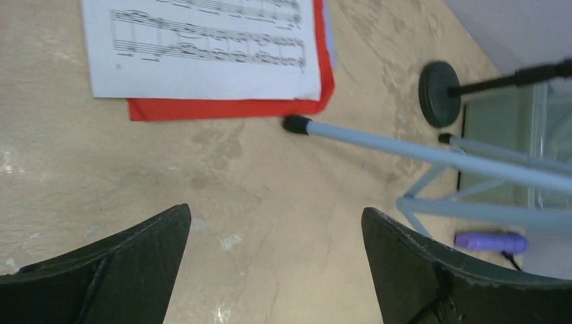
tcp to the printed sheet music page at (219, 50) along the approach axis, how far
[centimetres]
17cm
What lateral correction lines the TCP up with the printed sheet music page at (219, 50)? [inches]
Left: 2in
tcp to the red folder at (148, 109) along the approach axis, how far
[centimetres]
10cm
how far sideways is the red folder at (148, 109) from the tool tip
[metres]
Left: 0.10m
